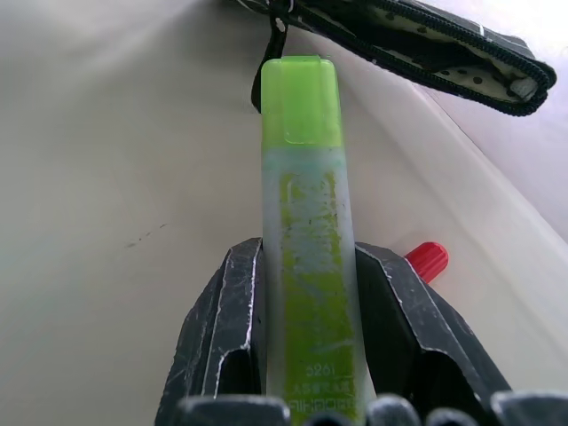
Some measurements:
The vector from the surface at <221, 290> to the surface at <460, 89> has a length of 0.147 meters.
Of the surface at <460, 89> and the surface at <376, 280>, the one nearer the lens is the surface at <376, 280>.
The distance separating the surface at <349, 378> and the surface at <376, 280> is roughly 0.023 meters.
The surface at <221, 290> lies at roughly 0.069 meters from the camera.
